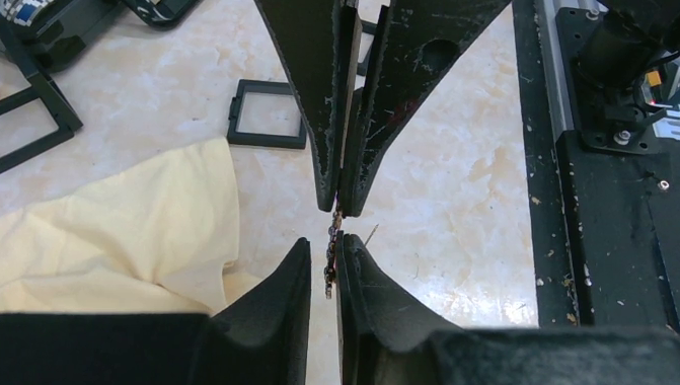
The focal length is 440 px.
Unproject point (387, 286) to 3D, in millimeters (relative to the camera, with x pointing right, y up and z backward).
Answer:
(11, -21, -99)

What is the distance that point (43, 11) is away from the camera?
0.37 m

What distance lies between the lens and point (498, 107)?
42.8 centimetres

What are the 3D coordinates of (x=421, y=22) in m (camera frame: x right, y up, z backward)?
(0.014, 0.030, -0.078)

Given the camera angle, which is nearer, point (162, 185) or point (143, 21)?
point (162, 185)

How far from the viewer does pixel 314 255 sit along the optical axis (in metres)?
0.34

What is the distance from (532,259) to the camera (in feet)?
1.15

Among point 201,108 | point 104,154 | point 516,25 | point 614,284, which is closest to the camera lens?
point 614,284

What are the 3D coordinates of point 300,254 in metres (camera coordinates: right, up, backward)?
(-0.011, -0.017, -0.121)

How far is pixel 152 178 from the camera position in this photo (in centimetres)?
36.0

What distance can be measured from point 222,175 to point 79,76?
0.616 ft

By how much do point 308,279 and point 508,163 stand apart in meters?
0.33

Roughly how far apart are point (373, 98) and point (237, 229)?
0.25 meters

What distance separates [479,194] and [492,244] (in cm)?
4.7

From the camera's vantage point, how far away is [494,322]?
32.4 cm

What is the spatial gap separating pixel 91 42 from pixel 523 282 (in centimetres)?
46.1

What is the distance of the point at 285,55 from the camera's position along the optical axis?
0.10m

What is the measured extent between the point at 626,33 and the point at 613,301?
0.23 metres

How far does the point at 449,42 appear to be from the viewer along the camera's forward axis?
8.4cm

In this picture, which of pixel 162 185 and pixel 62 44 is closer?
pixel 162 185

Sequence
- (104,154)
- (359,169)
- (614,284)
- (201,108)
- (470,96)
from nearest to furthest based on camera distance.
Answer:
(359,169), (614,284), (104,154), (201,108), (470,96)

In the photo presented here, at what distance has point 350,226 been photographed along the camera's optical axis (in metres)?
0.35
